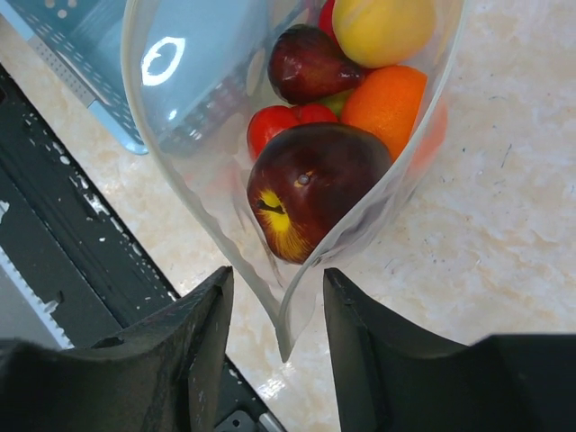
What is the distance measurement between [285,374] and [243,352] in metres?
0.047

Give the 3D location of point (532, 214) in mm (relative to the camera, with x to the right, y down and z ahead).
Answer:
(228, -4, 325)

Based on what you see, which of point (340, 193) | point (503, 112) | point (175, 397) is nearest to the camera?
point (175, 397)

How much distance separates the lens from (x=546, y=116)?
326 mm

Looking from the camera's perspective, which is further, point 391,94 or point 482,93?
point 482,93

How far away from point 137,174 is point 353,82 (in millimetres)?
242

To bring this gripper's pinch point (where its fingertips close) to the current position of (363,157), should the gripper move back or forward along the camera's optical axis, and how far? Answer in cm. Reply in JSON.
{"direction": "forward", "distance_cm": 2.2}

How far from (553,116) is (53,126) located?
0.503 metres

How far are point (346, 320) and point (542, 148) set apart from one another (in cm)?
33.2

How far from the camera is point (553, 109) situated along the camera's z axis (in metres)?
0.326

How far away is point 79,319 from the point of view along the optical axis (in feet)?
1.179

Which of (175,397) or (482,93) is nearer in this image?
(175,397)

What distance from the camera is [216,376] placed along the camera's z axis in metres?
0.111

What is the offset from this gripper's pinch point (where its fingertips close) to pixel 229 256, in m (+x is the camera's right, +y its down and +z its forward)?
(-0.048, 0.013, 0.162)

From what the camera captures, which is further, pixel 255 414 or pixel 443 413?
pixel 255 414

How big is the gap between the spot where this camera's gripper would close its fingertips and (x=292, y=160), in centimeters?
5.3

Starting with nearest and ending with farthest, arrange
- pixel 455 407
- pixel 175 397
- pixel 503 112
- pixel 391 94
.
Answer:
1. pixel 455 407
2. pixel 175 397
3. pixel 391 94
4. pixel 503 112

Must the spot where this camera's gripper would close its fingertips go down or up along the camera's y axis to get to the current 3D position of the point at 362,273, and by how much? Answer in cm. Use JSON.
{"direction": "down", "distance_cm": 3.2}

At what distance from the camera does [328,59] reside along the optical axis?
0.762 feet

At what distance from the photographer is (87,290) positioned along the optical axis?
0.360 metres

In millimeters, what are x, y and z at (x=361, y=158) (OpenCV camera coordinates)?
(35, -29, 170)

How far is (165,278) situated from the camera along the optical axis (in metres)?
0.360

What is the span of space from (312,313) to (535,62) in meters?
0.317

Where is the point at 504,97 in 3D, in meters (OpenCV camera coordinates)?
(0.205, -0.115, 0.330)

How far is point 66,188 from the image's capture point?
0.369m

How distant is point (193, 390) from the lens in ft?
0.267

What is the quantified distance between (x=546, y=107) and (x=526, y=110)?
0.018m
